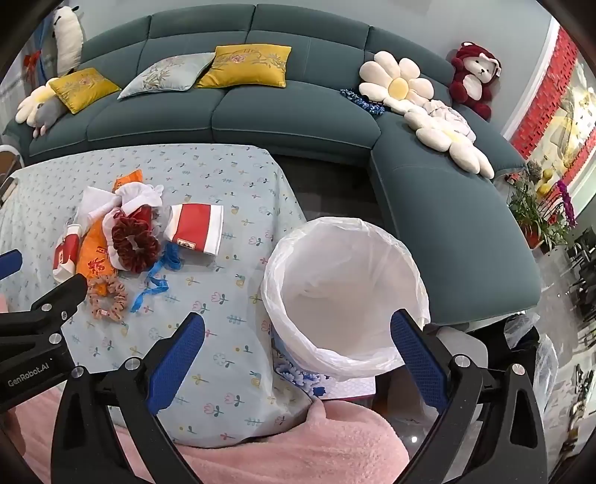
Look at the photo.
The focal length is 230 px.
- What's the as-the-crow-flies distance from the spot at (x=354, y=89) to the spot at (x=432, y=188) in inches? A rough figure will do.
- approx 34in
- Guess how far the spot at (x=363, y=425) is from the lens. Use inches. A rough figure will do.
- I'd say 8in.
- What is the depth separation between the spot at (x=432, y=188) and the spot at (x=354, y=89), the farther of the two in inches? A rough figure will do.
- Depth difference is 18in.
- Less than 5in between the lens and the spot at (x=181, y=404)?
- Nope.
